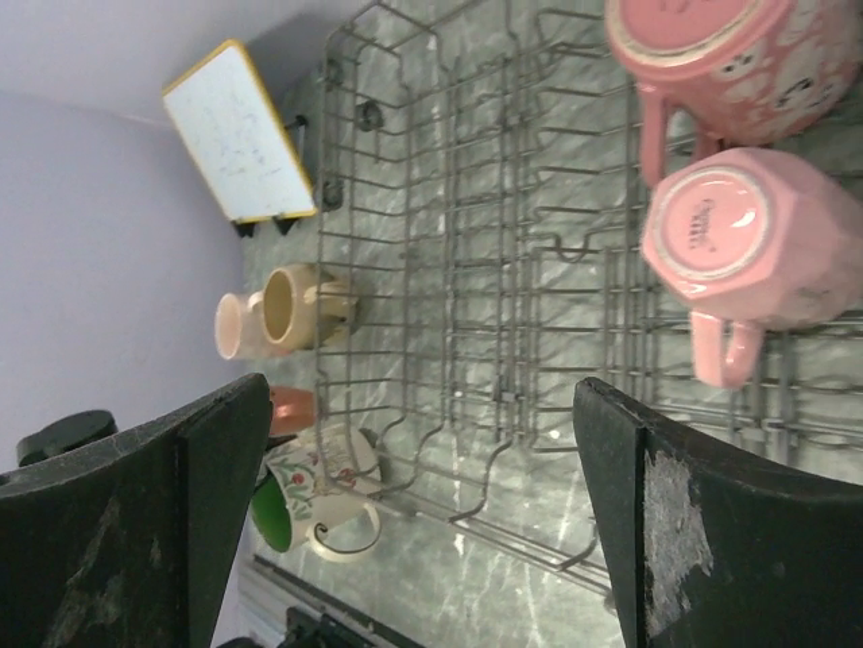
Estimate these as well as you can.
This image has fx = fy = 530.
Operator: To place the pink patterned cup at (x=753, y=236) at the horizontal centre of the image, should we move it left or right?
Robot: left
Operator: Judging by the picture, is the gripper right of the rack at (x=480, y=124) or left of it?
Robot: left
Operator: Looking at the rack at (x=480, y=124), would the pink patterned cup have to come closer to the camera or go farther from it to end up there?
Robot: farther
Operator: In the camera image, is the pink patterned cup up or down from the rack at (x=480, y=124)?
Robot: down
